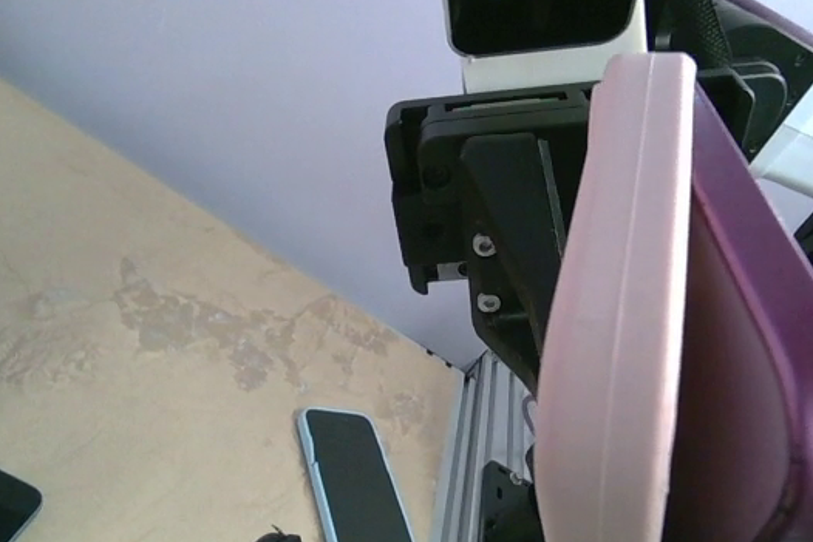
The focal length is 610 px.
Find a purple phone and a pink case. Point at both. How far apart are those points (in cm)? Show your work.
Purple phone: pixel (776, 454), depth ~ 6.5 cm
Pink case: pixel (609, 380), depth ~ 6.4 cm
Gap across the image ~ 2.1 cm
Depth gap = 6.5 - 6.4 = 0.1 cm
Total distance = sqrt(gap across the image**2 + depth gap**2) = sqrt(2.1**2 + 0.1**2) = 2.1 cm
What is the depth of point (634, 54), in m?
0.09
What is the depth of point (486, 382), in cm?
77.9
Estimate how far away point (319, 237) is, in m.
0.76
